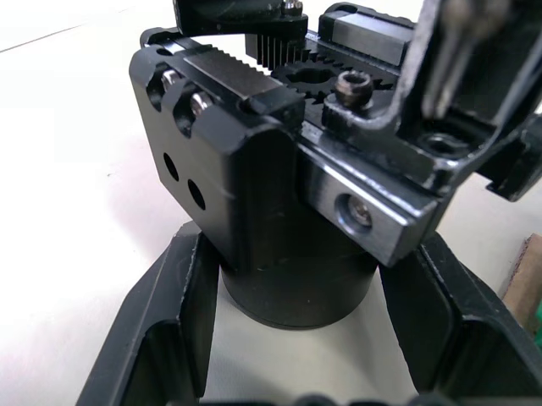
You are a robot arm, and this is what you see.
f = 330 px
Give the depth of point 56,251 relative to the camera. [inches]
approximately 4.2 inches
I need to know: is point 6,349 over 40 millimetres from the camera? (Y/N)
Y
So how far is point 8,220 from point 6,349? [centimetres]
approximately 4.9 centimetres
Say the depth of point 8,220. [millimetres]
approximately 114 millimetres
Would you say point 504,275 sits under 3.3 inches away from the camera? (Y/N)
N
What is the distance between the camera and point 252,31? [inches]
approximately 3.1 inches
